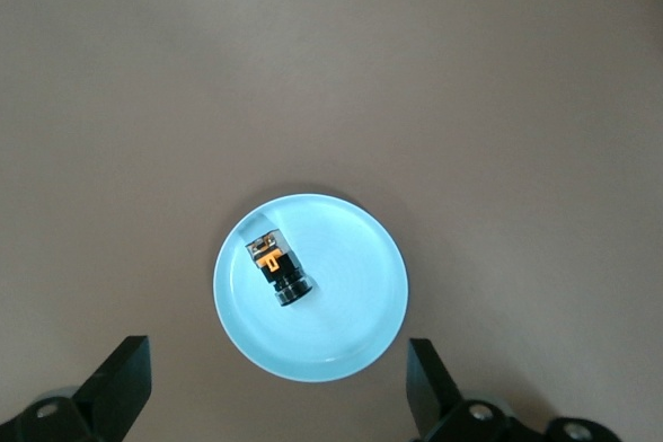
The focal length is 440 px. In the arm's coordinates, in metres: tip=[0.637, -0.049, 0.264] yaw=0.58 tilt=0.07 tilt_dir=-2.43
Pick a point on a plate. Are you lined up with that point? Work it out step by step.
Plate: at (323, 337)
Going straight down, the gripper lands at: (313, 234)
Error right in the picture ~ 0.007 m
Error up in the picture ~ -0.105 m
Picture right, in the arm's axes = (cos(yaw), sin(yaw)) = (cos(0.58), sin(0.58)) = (0.836, 0.548)
Picture up, in the arm's axes = (-sin(yaw), cos(yaw)) = (-0.548, 0.836)
Move = error right * picture right + error up * picture up = 0.007 * (0.836, 0.548) + (-0.105) * (-0.548, 0.836) = (0.063, -0.084) m
New position = tip + move = (0.637, -0.049) + (0.063, -0.084) = (0.700, -0.133) m
Length of the move = sqrt(0.063**2 + (-0.084)**2) = 0.105 m
Lined up (within 0.02 m)? 0.105 >= 0.02, so no
